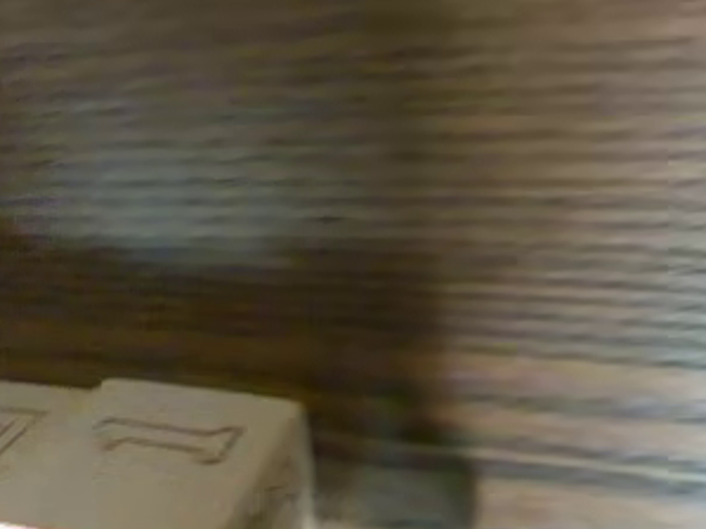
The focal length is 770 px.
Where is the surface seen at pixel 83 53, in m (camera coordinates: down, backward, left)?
(-0.024, -0.090, 0.031)

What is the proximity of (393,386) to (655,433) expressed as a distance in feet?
0.103

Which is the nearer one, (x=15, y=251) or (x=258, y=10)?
(x=258, y=10)

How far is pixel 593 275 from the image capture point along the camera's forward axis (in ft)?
0.272

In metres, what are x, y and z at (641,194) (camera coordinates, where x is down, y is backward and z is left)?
(-0.007, -0.079, -0.029)

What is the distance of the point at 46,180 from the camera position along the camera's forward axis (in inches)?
3.84

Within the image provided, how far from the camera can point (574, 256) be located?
0.083 m

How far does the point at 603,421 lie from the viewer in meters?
0.089

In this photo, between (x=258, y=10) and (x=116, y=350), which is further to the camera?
(x=116, y=350)

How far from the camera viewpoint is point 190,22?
3.34 inches

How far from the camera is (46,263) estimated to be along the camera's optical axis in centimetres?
10.3

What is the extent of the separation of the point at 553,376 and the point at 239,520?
0.039 meters

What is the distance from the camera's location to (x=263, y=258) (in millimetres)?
93

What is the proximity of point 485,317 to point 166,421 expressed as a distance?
4.2 cm

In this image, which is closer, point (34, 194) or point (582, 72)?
point (582, 72)

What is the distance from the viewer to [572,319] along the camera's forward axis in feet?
0.280

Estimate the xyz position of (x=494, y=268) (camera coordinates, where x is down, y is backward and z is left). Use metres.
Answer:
(0.000, -0.086, -0.016)

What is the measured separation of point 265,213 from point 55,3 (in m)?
0.033

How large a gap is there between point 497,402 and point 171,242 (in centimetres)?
4.5

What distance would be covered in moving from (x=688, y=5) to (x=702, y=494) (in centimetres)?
5.5

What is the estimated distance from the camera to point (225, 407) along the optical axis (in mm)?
99
